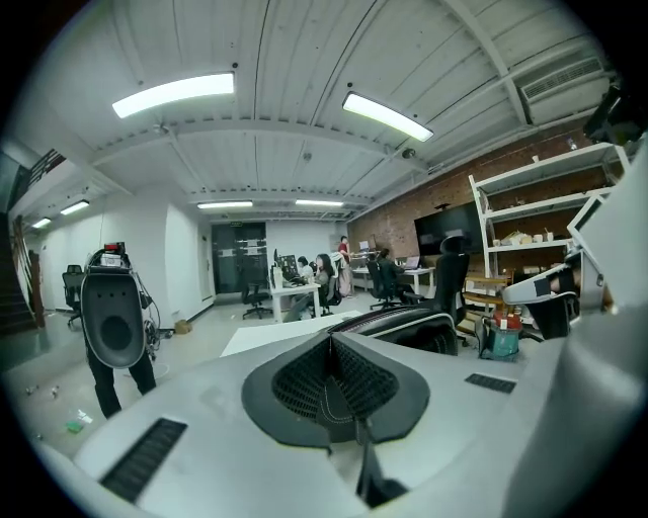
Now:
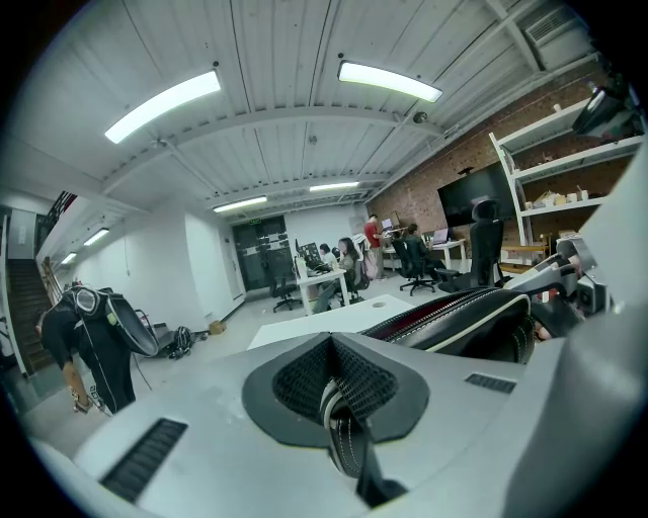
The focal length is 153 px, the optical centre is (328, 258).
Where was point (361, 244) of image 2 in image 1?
[338, 262]
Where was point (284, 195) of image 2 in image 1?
[269, 203]
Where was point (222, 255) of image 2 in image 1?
[197, 252]
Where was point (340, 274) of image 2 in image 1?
[314, 288]
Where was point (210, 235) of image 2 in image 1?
[189, 229]
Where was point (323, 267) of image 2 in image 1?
[299, 280]
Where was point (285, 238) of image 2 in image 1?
[263, 245]
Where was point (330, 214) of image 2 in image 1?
[311, 229]
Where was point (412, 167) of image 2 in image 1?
[394, 196]
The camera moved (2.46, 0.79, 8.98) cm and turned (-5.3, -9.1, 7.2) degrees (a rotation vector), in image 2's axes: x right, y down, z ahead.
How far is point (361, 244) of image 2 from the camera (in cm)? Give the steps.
Match in image 1: (338, 262)
Lens distortion: small
With the camera's turn undone = (338, 262) rotated by (5.3, 9.1, -7.2) degrees = (362, 245)
Shift in x = 362 − 361 = 1 px, too small to triangulate
Depth by eye ≈ 222.9 cm
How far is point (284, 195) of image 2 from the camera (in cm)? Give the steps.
Match in image 1: (269, 203)
Lens distortion: small
With the camera's turn undone = (269, 203) rotated by (5.3, 9.1, -7.2) degrees = (287, 196)
Shift in x = 287 − 284 = 3 px, too small to triangulate
Depth by eye ≈ 399.0 cm
